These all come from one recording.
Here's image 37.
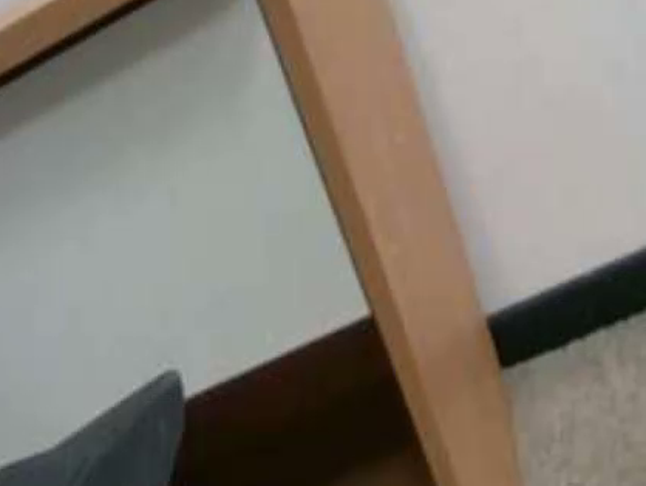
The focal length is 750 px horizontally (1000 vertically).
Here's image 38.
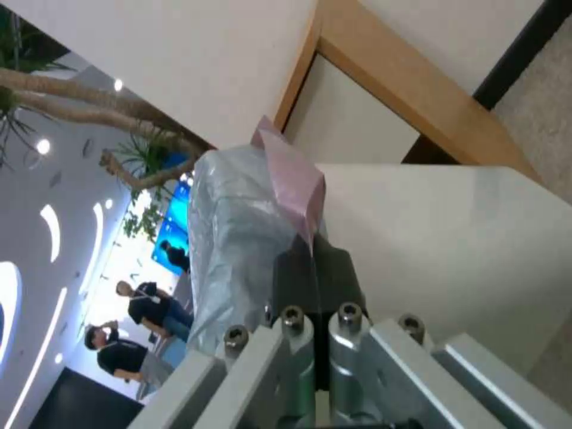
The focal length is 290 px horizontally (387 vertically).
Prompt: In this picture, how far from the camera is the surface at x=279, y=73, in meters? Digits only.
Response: 0.707

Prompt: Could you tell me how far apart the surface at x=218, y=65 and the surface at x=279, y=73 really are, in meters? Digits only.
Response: 0.153

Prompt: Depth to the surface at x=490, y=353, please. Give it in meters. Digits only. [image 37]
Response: 0.751

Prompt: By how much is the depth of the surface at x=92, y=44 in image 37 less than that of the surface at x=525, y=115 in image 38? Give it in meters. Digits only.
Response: 0.232

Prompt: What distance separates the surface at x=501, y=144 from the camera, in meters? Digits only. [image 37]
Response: 0.741

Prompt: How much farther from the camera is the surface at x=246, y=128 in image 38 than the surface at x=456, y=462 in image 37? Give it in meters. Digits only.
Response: 0.331

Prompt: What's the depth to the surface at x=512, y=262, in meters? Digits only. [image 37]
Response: 0.781

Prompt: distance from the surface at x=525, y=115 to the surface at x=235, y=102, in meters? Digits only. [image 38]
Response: 0.652

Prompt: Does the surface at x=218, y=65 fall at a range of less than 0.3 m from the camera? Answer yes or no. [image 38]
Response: No

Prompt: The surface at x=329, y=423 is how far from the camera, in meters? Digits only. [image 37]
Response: 0.763

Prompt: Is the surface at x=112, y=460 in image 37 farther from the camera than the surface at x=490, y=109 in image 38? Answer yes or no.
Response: No

